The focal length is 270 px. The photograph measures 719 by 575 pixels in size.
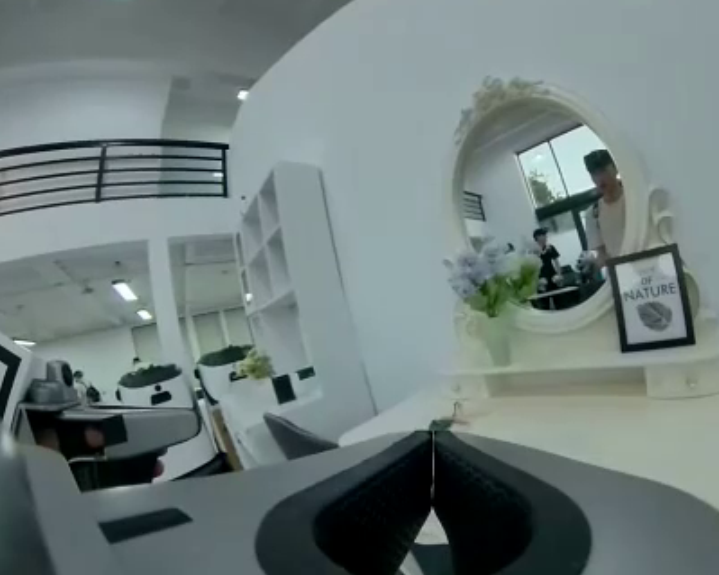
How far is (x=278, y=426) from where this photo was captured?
2.834 ft

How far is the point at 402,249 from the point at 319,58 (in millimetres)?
1321

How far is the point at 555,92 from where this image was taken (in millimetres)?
463

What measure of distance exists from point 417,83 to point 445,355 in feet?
3.28

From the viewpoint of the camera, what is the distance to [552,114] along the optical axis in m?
0.51

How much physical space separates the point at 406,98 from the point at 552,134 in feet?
1.89

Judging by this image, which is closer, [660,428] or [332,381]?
[660,428]

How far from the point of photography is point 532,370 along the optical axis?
1.692 feet

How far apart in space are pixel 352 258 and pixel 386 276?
0.25 m

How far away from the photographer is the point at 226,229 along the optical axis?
3.21m

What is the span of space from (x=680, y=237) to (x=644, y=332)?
22.2 centimetres

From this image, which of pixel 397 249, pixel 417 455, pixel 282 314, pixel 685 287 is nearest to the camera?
pixel 417 455

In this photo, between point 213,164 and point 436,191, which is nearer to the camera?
point 436,191

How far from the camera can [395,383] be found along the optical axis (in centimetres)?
118.1

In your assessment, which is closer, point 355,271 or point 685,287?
point 685,287

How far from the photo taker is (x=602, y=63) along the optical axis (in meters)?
0.37

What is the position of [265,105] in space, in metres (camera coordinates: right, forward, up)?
(-0.821, 2.039, 1.438)

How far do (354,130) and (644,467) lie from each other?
4.713 ft

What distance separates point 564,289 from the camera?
1.873ft

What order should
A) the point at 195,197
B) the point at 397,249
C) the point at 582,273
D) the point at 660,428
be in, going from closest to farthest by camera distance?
the point at 660,428 < the point at 582,273 < the point at 397,249 < the point at 195,197

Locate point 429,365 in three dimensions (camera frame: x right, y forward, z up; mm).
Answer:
(261, 999, -301)

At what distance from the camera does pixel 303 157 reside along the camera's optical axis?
5.188ft

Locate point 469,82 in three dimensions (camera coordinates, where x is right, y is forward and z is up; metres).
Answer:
(0.295, 0.679, 0.641)
